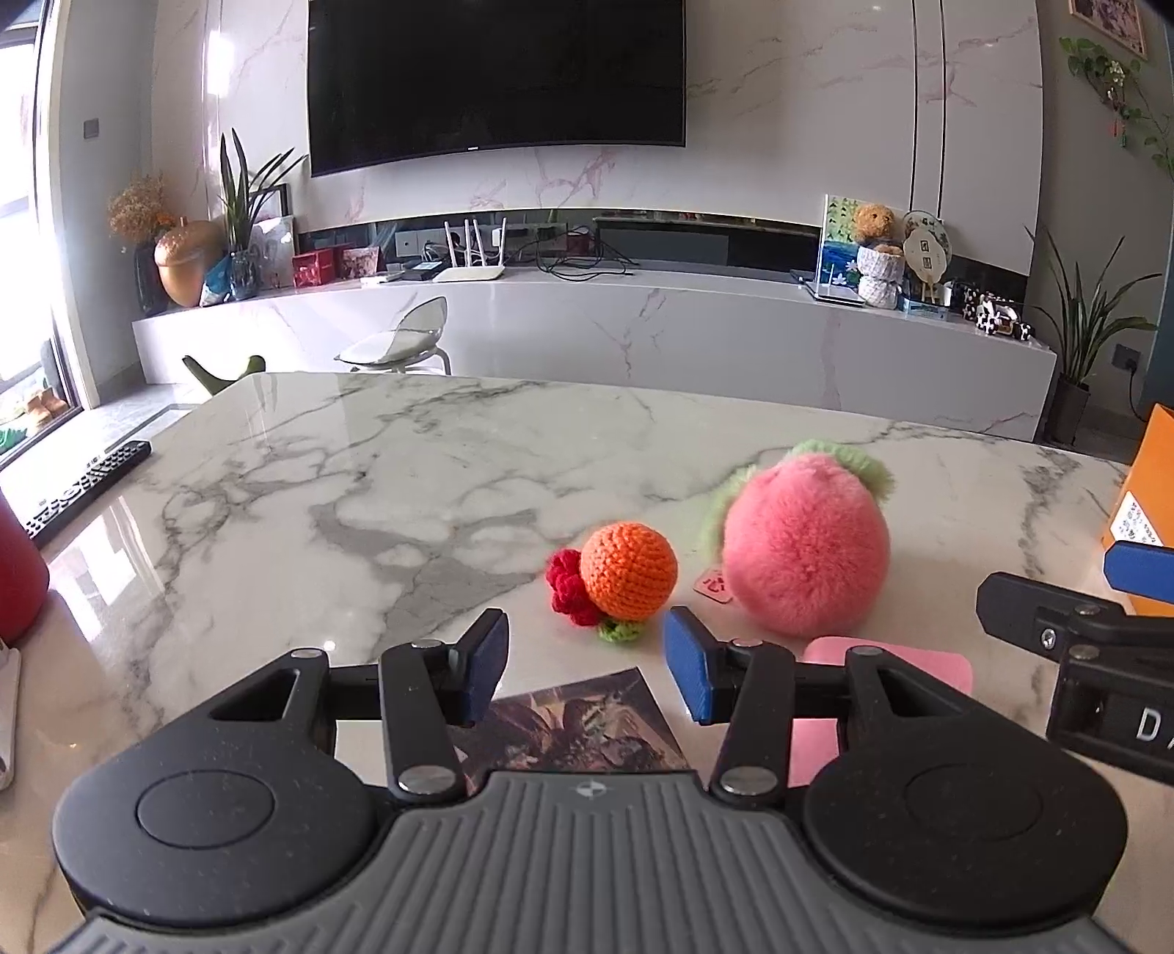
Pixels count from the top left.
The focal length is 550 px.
How wide should I open the fingers to get around the crocheted orange yarn ball?
(A) 4.1 cm (B) 2.9 cm (C) 5.7 cm
(A) 4.1 cm
Which has the larger depth value, the black remote or the fluffy pink peach toy?
(A) the black remote (B) the fluffy pink peach toy
(A) the black remote
How much distance separates the camera from the crocheted orange yarn ball?
(A) 15.2 cm (B) 21.7 cm
(B) 21.7 cm
